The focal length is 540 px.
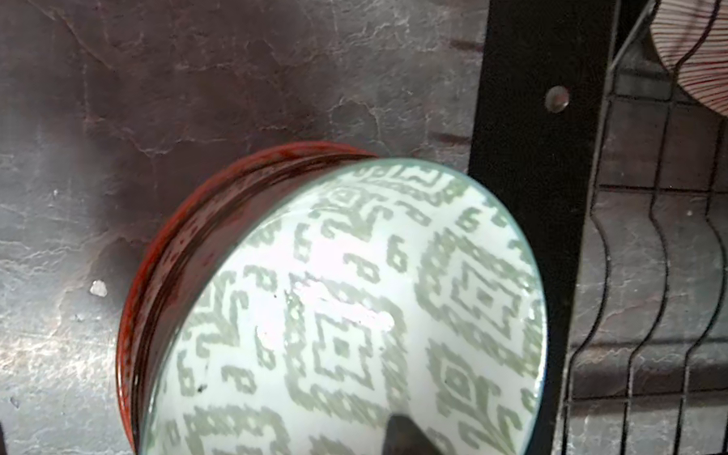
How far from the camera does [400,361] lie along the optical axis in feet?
0.661

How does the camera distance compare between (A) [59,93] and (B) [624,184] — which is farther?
(B) [624,184]

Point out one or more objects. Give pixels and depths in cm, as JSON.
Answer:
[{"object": "red bowl", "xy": [173, 236], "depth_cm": 14.5}, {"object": "green-patterned bowl", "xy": [339, 326], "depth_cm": 19.8}]

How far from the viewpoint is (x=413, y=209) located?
17.0cm

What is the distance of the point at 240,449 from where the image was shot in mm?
177

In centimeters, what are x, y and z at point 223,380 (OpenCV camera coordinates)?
(-4.5, 4.5, 17.5)

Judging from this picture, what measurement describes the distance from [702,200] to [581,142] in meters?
0.175

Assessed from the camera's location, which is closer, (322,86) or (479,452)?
(479,452)

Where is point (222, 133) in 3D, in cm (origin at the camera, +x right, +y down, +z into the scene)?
(-5.3, -3.3, 20.2)

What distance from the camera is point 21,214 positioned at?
16.8cm

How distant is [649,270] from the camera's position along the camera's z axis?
33.7 cm

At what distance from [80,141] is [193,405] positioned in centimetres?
9.1

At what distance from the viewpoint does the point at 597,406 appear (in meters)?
0.335

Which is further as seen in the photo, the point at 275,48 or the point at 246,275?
the point at 275,48

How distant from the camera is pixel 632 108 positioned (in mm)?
311

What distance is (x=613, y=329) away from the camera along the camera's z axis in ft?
1.091

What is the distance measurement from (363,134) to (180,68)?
82 millimetres

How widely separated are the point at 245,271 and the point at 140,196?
0.053m
